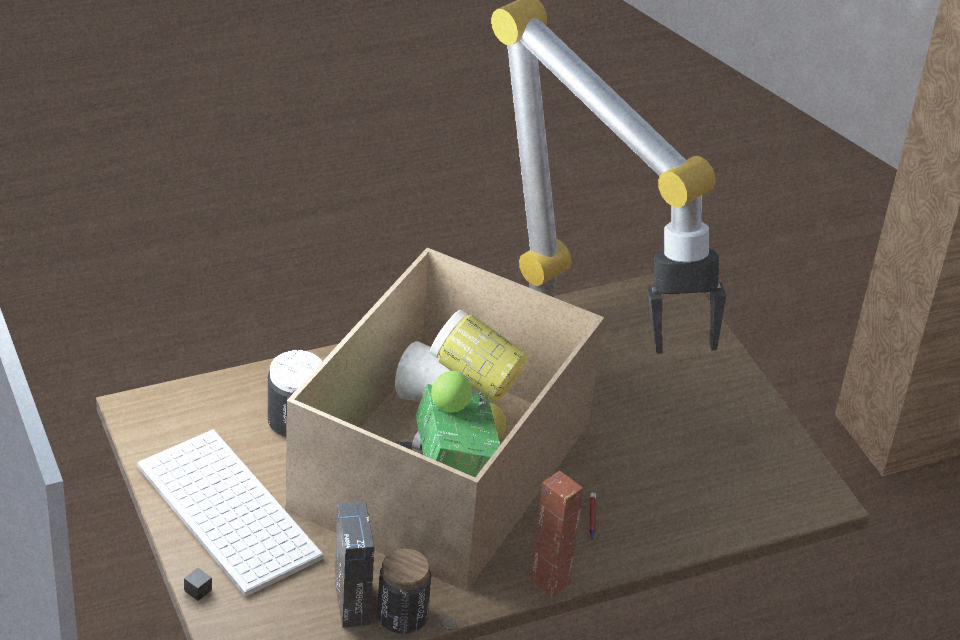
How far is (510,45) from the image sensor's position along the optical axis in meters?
3.003

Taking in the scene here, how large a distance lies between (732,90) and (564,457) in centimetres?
266.0

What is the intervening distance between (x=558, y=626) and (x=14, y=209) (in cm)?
179.0

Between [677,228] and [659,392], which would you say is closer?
[677,228]

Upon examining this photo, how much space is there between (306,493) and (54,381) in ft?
5.671

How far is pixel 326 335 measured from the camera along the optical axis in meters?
4.674

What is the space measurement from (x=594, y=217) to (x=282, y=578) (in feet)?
7.783

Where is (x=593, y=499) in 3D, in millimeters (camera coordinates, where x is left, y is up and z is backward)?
(-168, -266, -3010)

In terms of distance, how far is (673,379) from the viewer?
3235 mm

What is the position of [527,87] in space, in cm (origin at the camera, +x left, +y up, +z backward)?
(-7.1, 34.7, -302.8)

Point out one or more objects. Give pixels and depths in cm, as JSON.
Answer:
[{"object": "jar", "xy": [404, 591], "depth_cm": 274.3}]

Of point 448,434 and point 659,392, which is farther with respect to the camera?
point 659,392

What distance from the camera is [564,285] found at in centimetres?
487.0

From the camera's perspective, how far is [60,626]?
2.474 metres

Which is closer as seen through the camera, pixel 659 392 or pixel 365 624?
pixel 365 624

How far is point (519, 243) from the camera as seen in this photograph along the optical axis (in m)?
4.979

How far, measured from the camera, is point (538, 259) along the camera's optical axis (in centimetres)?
316.3

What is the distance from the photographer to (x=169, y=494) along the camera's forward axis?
2950 mm
